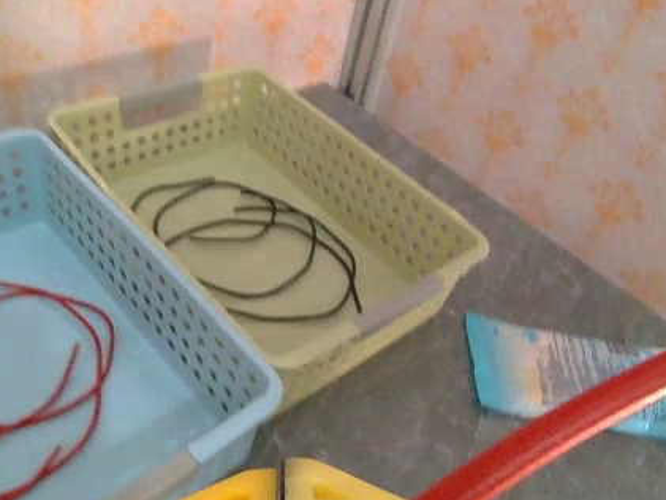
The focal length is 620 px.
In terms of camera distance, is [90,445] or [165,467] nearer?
[165,467]

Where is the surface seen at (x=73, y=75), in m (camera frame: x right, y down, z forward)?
(-0.227, -0.153, 0.530)

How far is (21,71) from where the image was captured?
49.3 cm

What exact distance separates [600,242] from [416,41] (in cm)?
30.1

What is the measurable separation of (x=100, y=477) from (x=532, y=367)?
318 mm

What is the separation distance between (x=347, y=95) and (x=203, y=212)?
33.5 cm

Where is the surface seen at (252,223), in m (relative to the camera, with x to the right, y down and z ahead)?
(-0.071, -0.023, 0.542)

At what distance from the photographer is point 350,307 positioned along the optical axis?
49.5 centimetres

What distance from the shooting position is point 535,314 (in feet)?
1.771

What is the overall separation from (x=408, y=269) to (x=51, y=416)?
295 millimetres

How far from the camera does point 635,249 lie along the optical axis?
0.636 meters

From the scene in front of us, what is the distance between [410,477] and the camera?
1.313 ft

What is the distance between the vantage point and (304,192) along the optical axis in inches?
23.05

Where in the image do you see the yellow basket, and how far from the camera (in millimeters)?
(408,298), 402 millimeters

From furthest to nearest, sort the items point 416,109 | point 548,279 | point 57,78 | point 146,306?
point 416,109 → point 548,279 → point 57,78 → point 146,306

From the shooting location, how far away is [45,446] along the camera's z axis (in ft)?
1.165

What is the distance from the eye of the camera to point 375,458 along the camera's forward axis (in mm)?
405

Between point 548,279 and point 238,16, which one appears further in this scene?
point 238,16
